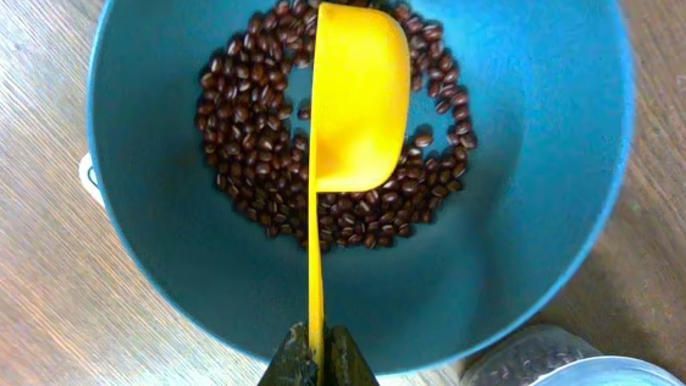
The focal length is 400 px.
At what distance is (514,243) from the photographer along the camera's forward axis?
0.157 metres

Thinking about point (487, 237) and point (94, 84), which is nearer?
point (94, 84)

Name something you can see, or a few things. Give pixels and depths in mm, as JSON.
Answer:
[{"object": "beans", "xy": [249, 139], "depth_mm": 180}, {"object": "yellow scoop", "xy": [359, 95], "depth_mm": 123}, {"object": "bowl", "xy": [548, 225], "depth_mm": 146}]

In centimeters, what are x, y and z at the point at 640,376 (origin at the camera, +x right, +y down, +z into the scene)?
(13.0, 8.1, 17.7)

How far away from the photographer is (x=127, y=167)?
0.138 meters

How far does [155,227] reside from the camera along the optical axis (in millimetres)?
146

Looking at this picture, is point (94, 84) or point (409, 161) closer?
point (94, 84)

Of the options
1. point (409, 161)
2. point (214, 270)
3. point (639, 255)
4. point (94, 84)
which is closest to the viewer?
point (94, 84)

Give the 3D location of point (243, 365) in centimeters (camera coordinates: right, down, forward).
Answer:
(-6.6, 11.5, 25.9)

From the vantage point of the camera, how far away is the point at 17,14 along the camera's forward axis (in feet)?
0.687

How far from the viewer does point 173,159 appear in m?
0.162

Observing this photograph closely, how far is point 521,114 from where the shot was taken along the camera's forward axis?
0.163 metres

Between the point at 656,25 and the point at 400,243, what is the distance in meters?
0.177

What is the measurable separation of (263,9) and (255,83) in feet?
0.102

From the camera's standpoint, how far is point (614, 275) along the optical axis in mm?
245

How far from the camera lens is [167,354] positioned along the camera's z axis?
0.844ft

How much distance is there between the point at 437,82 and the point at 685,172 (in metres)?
0.165

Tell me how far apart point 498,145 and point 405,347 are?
9.4cm
